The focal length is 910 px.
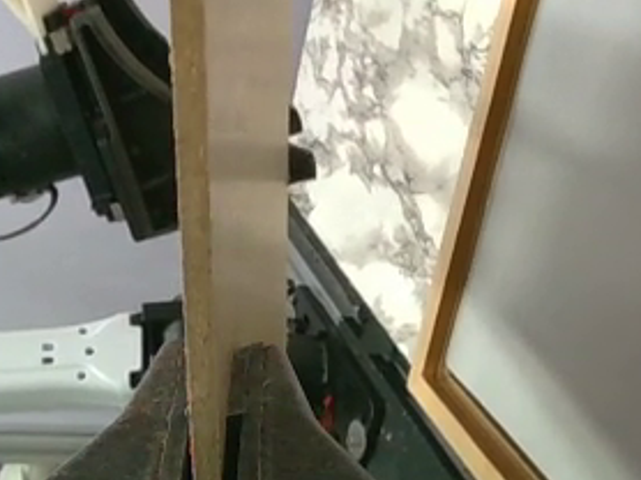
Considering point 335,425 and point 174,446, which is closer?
point 174,446

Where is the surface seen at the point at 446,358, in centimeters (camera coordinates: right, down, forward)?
(7.2, 6.9, 53.0)

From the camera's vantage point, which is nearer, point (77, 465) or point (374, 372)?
point (77, 465)

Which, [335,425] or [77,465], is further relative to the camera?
[335,425]

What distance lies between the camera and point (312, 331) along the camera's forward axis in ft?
2.373

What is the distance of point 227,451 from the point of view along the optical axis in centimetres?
9.5

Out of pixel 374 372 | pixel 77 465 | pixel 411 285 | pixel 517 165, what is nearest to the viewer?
pixel 77 465

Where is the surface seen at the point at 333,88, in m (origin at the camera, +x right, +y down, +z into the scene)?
(0.010, -0.126, 0.759)

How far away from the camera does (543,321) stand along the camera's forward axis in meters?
0.446

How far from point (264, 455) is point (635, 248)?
32.6 cm

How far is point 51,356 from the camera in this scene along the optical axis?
0.625 metres

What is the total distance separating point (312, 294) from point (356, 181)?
0.373 ft

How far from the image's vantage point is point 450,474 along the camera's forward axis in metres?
0.526

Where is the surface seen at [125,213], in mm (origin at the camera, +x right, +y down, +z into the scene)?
(-86, -12, 395)

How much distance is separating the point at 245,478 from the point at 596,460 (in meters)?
0.345

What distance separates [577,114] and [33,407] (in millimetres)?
415

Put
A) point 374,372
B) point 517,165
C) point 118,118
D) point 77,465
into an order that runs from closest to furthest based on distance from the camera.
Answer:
1. point 77,465
2. point 118,118
3. point 517,165
4. point 374,372

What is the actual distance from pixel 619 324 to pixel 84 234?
2.127ft

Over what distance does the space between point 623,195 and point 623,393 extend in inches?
3.31

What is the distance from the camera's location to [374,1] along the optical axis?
68.3 cm

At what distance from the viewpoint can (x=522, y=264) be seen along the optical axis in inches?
18.34

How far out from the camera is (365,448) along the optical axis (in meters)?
0.615

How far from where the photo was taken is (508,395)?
46.9 cm
